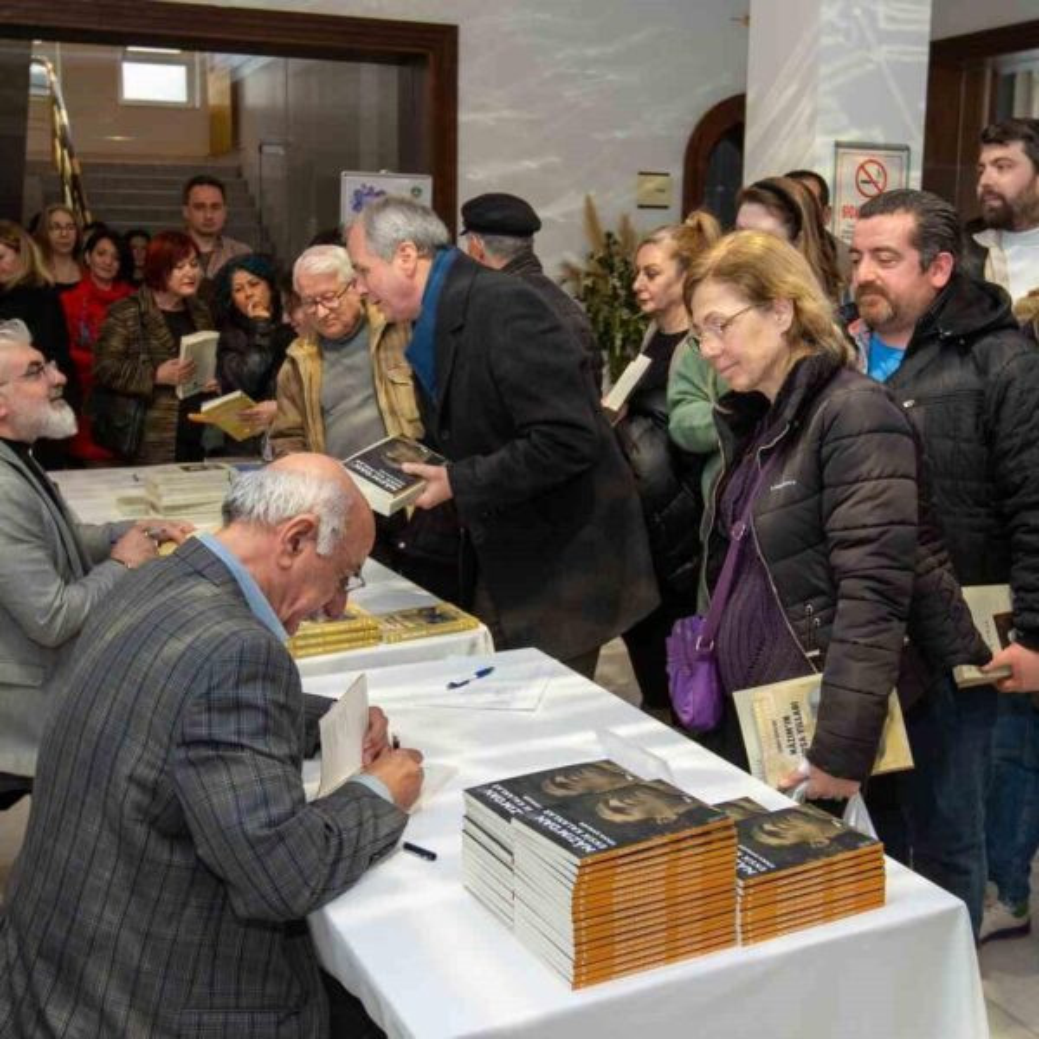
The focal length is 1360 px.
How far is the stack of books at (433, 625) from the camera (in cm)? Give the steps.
Endpoints: (381, 633), (476, 618)
Real size ~ 21.4 cm
Apparent size = sqrt((476 - 381)**2 + (633 - 618)**2) = 96 px
Depth = focal length * real size / apparent size = 1360 * 21.4 / 96 = 303.2 cm
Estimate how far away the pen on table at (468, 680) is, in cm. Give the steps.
Endpoints: (447, 689), (494, 667)
Real size ~ 10.1 cm
Apparent size = sqrt((494 - 447)**2 + (689 - 667)**2) = 52 px
Depth = focal length * real size / apparent size = 1360 * 10.1 / 52 = 264.2 cm
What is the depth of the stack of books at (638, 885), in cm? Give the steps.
Endpoints: (513, 885), (735, 885)
Real size ~ 25.5 cm
Apparent size = 735 - 513 = 222 px
Depth = focal length * real size / apparent size = 1360 * 25.5 / 222 = 156.2 cm
